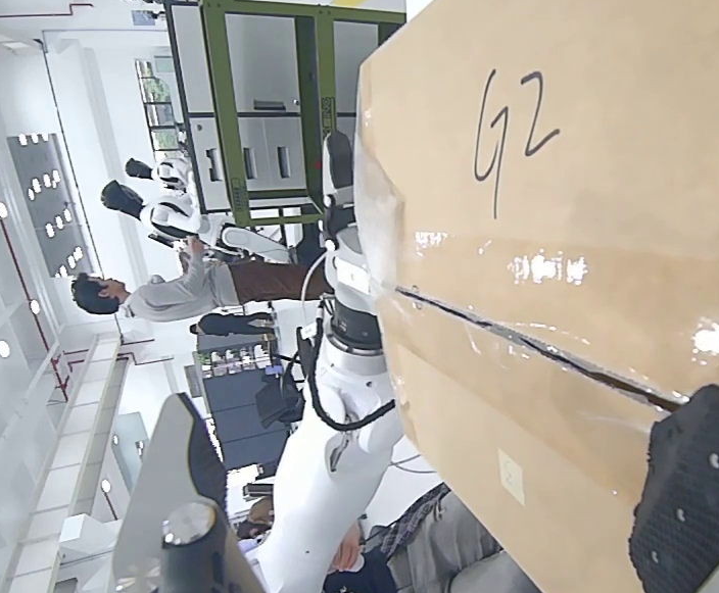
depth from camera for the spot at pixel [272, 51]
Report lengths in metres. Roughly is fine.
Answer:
Depth: 1.8 m.
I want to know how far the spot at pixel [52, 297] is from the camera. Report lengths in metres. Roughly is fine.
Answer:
Close to 7.3 m.
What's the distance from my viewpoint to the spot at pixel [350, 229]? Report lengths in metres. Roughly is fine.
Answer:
Depth: 0.4 m.
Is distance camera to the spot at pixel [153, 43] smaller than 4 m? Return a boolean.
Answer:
false
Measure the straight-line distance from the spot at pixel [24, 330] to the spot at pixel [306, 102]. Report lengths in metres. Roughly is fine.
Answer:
About 7.2 m apart.
